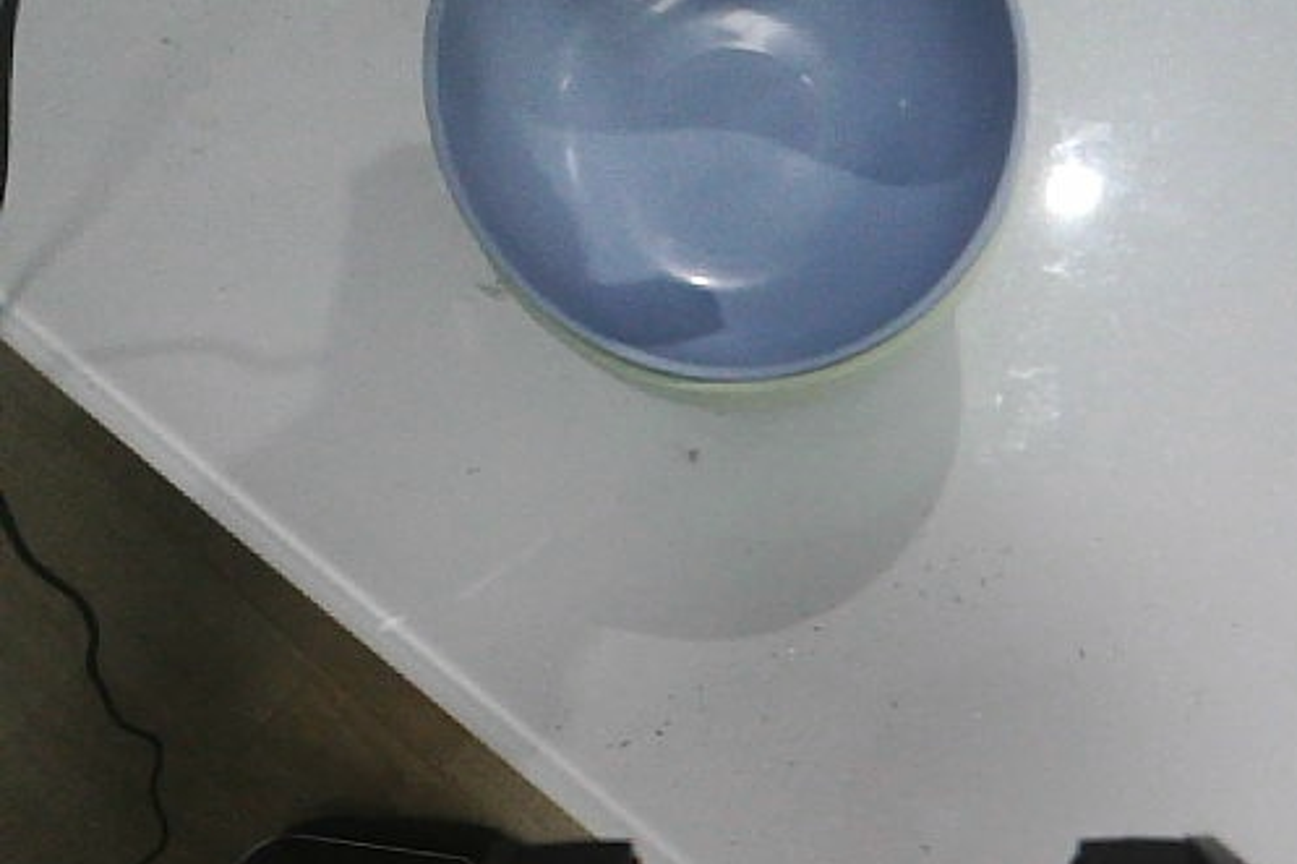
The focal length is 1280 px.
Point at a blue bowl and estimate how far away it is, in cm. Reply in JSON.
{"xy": [734, 189], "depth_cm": 36.2}
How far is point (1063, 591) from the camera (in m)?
0.34
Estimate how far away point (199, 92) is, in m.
0.39
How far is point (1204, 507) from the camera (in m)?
0.35
